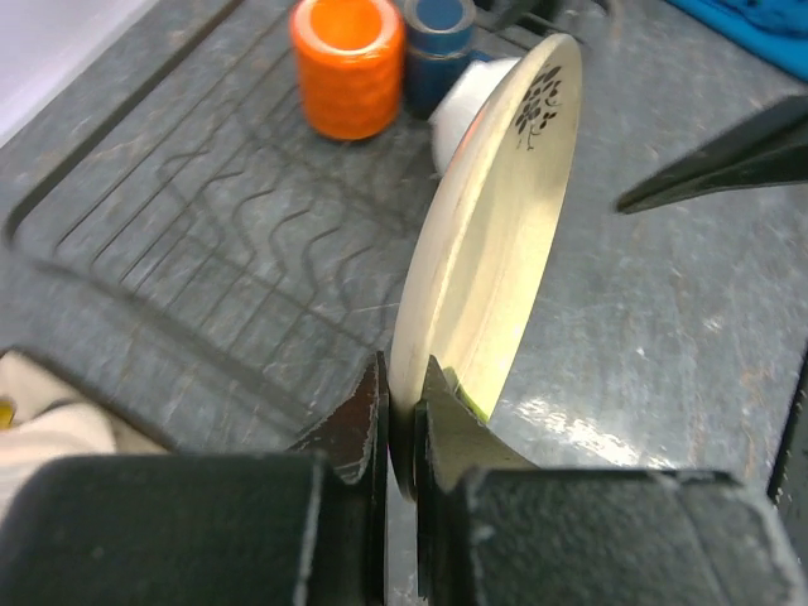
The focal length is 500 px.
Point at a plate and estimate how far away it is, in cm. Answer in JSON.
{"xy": [484, 245], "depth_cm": 18.7}
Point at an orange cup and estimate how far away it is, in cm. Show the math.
Position in the image: (349, 41)
Endpoints: (298, 70), (402, 70)
Size in the image = 402 - 298 = 104 px
Real size ~ 8.2 cm
Distance from the camera = focal length * real size / size in the image = 500 * 8.2 / 104 = 39.4 cm
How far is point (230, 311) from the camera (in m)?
0.40
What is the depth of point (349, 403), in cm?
10.4
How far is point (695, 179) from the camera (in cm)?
15.4
